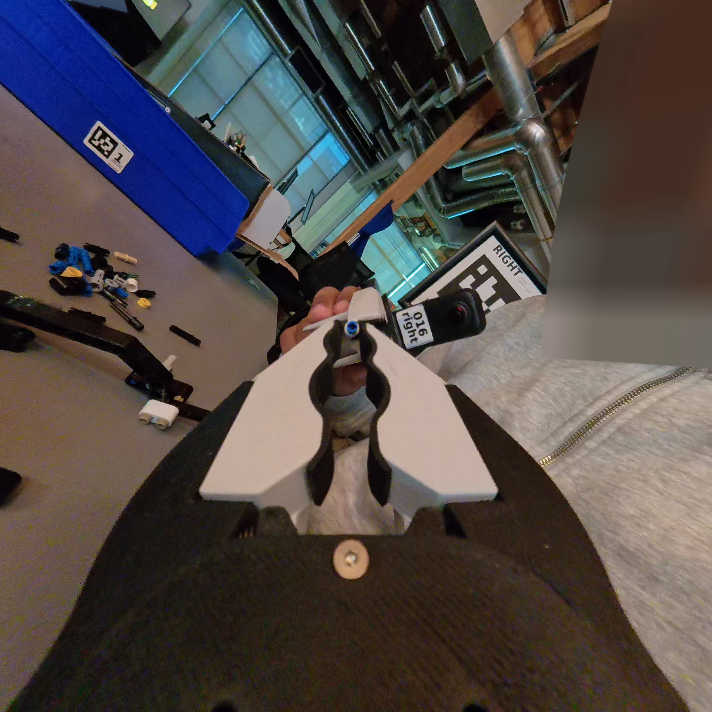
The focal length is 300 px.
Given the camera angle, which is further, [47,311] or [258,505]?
[47,311]

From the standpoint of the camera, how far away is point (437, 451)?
0.074 m

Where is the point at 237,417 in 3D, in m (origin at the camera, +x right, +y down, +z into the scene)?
(-0.033, 0.017, 0.083)

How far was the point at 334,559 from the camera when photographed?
0.051m

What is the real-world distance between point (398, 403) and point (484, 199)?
150.55 inches

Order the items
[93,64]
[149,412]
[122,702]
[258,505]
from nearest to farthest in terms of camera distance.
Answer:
[122,702], [258,505], [149,412], [93,64]

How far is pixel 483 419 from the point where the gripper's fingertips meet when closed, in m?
0.084

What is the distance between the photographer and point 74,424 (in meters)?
0.123

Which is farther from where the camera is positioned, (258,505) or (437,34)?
(437,34)

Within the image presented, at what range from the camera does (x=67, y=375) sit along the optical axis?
0.135 metres

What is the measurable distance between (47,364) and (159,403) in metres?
0.046

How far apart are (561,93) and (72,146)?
353.1 cm

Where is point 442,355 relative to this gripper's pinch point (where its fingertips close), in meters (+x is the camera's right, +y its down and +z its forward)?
(0.116, 0.013, 0.247)

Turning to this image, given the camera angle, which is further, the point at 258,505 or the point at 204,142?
the point at 204,142

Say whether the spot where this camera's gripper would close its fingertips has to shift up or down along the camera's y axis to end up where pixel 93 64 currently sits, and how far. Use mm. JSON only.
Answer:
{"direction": "up", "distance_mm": 279}

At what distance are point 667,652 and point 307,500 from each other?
7.02 inches

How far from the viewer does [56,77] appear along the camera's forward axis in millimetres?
303

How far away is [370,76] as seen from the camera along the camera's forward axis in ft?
11.931

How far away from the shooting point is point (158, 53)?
4.600 meters

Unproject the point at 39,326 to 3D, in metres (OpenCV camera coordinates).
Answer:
(-0.133, -0.013, 0.126)

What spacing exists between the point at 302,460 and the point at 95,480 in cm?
10.1

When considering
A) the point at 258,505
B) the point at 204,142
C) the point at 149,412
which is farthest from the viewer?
the point at 204,142

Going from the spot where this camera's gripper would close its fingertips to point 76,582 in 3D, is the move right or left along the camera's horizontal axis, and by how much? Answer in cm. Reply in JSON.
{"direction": "left", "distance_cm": 8.5}

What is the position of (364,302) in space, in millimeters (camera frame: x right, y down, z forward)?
(5, -31, 175)

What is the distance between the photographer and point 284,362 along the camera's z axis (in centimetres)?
10.5

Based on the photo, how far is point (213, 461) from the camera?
0.071 meters

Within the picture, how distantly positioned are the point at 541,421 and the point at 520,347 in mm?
101
